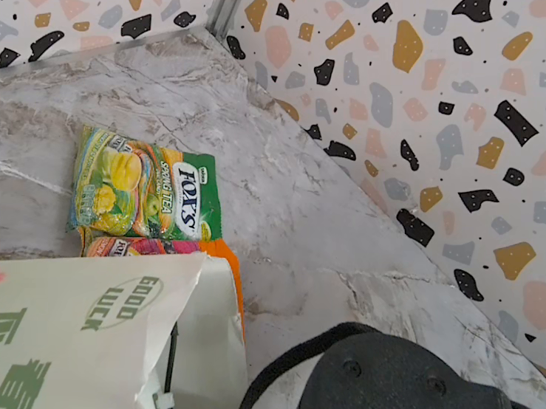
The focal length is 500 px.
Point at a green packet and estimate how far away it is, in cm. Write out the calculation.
Pixel: (147, 191)
Edges: (74, 176), (218, 200)
Size in the image = sqrt((218 - 74)^2 + (200 - 176)^2) = 146 px
Physical size: about 16.1 cm
Depth = focal length * physical size / size in the image = 500 * 16.1 / 146 = 55.1 cm
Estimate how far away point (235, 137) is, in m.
0.66
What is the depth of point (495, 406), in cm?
15.7
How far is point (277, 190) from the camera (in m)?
0.63
